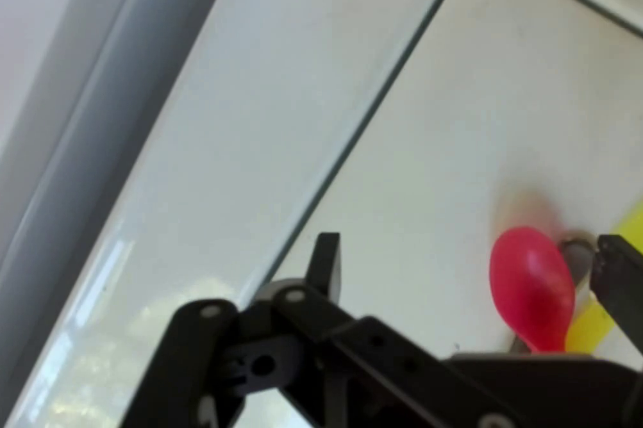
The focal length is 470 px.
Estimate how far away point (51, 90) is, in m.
0.24
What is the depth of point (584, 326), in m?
0.20
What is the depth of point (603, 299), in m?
0.15
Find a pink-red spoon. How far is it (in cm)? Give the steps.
Position in the image: (531, 281)
Edges: (491, 289), (574, 289)
Size in the image = 574 − 491 = 83 px
True size ≈ 3.4 cm
Distance from the camera = focal length × true size ÷ size in the image = 470 × 3.4 ÷ 83 = 19.3 cm
